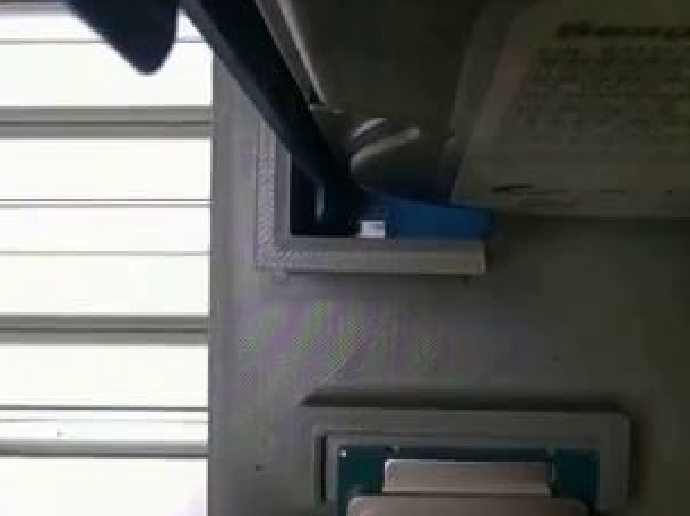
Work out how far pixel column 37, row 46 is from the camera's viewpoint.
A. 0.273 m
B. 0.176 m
B.
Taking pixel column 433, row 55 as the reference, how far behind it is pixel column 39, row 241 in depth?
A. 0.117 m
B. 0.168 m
A.
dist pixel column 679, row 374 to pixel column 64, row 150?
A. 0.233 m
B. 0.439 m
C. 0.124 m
C.
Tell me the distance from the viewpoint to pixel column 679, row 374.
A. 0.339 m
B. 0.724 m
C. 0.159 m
C.
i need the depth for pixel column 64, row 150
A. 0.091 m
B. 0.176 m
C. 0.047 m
B.
